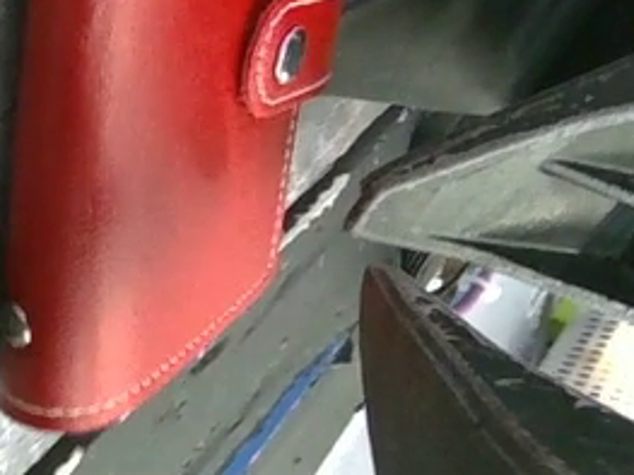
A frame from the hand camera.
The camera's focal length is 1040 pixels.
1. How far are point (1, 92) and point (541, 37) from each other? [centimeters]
about 13.2 centimeters
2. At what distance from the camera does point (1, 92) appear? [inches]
about 5.5 inches
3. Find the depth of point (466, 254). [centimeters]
about 20.0 centimeters
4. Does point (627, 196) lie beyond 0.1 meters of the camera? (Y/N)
Y
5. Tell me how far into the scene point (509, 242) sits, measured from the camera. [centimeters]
about 20.6 centimeters
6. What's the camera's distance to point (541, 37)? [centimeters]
about 23.1 centimeters
